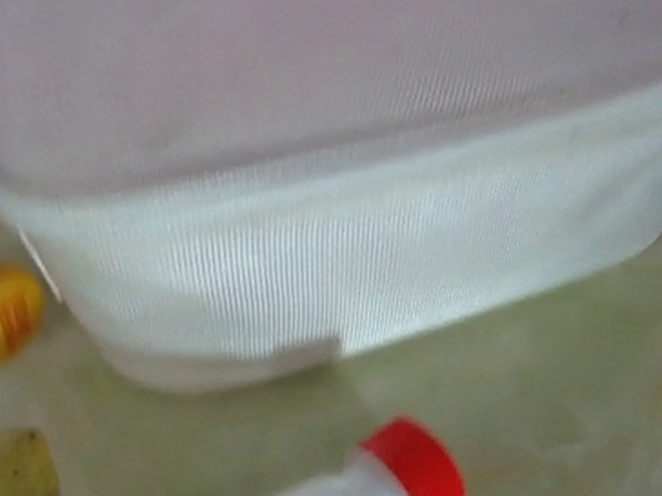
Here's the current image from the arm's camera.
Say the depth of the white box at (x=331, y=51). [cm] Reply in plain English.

The white box at (x=331, y=51) has a depth from the camera of 19.3 cm.

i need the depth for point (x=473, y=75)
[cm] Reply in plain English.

Point (x=473, y=75) sits 18.2 cm from the camera.

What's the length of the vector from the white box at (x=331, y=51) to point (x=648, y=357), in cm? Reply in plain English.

As the crow flies, the white box at (x=331, y=51) to point (x=648, y=357) is 14.5 cm.

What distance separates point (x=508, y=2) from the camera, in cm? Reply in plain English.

Seen from the camera, point (x=508, y=2) lies at a depth of 20.3 cm.

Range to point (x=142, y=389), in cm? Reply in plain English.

Relative to the camera, point (x=142, y=389) sits at a depth of 23.9 cm.

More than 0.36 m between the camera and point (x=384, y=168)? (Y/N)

N

